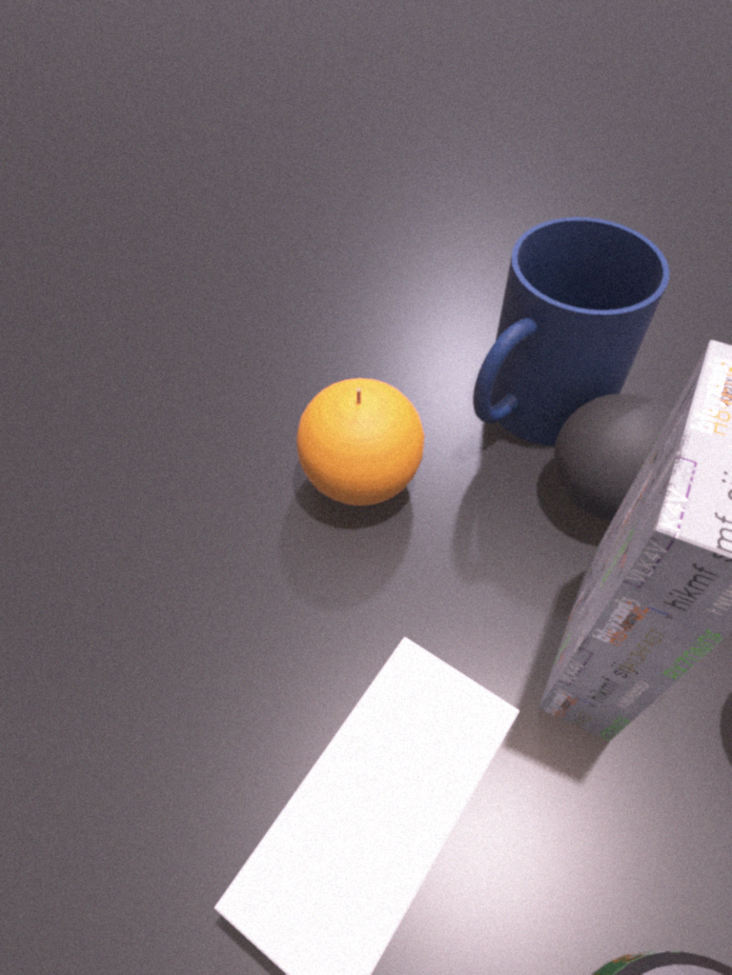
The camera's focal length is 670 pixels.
Q1. Tell me: the box at 656,568 or the mug at 564,336, which is nearer the camera? Reply in plain English.
A1. The box, by the look of it.

Q2. need distance the box at 656,568 to the mug at 564,336
Use centimeters. Roughly is fine. Reply in plain English.
A2. My estimate is 18 cm.

Q3. The ball at 606,449 — depth? Use centimeters. Roughly is fine. Reply in plain English.
A3. Close to 34 cm.

Q4. Depth reading at pixel 512,352? Use centimeters. Roughly is fine. Reply in plain English.
A4. 39 cm, roughly.

Q5. What depth would a depth sensor at the camera report for pixel 601,486? Use centimeters. Roughly is fine. Reply in plain English.
A5. About 35 cm.

Q6. Of pixel 595,574 and pixel 316,416, which one is farther from the camera? Reply in plain English.
A6. I'd go with pixel 316,416.

Q7. Please tell me the depth of pixel 415,716 as seen from the camera. Use centimeters. Roughly is fine. Reply in plain English.
A7. 30 cm.

Q8. Measure the ball at 606,449 to pixel 405,799, straight line. Use centimeters. Roughly is fine. Reply in plain English.
A8. Estimated: 20 cm.

